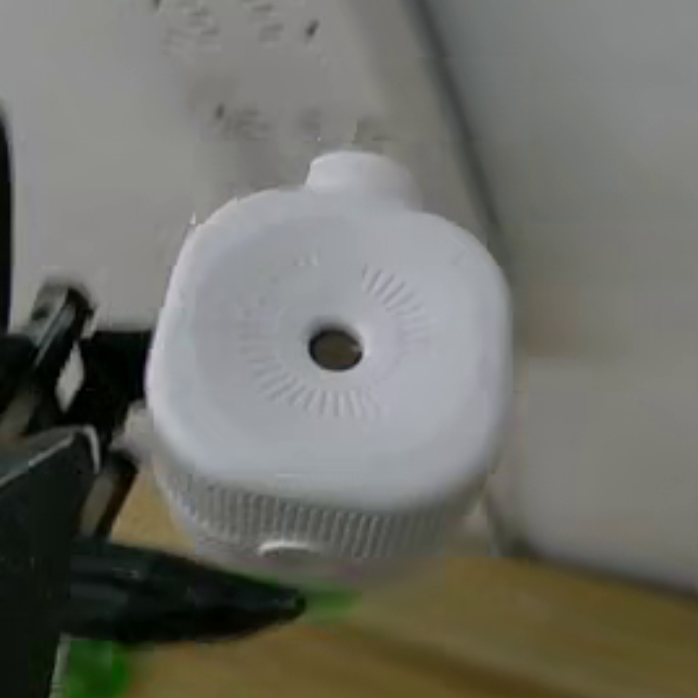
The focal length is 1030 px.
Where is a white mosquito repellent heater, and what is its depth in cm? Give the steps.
Location: (329, 363)
Opposite edges: (156, 328), (506, 410)
Span in the image = sqrt((506 - 156)^2 + (410 - 328)^2) = 359 px
True span ≈ 5.1 cm
Distance = focal length * true span / span in the image = 1030 * 5.1 / 359 = 14.6 cm
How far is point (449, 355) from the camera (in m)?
0.148
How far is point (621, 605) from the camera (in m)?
0.426
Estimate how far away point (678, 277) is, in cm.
31.9
